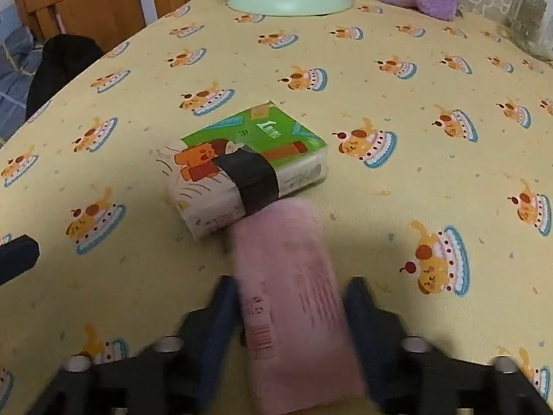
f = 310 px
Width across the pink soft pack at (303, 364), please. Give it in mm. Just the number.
38

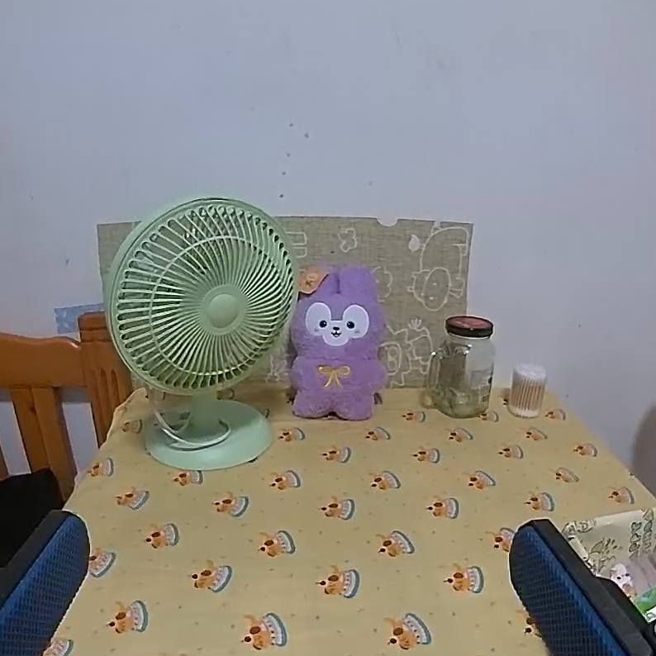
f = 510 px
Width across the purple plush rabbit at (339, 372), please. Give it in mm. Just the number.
126

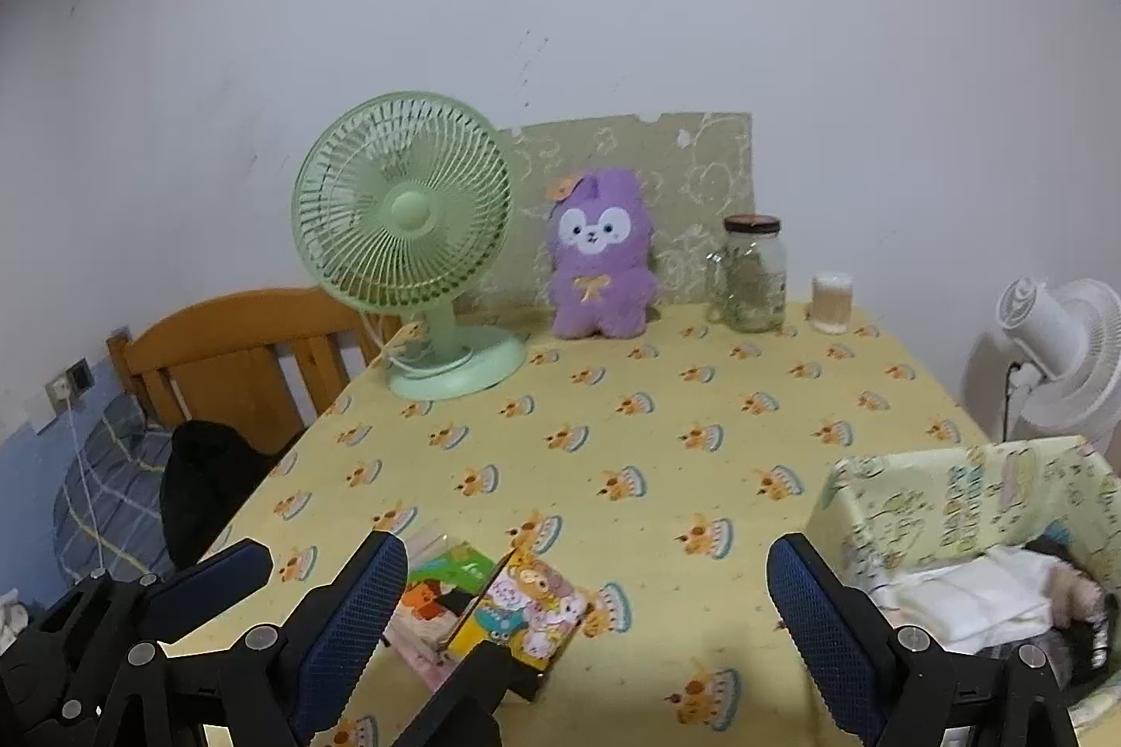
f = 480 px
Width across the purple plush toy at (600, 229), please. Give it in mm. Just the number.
121

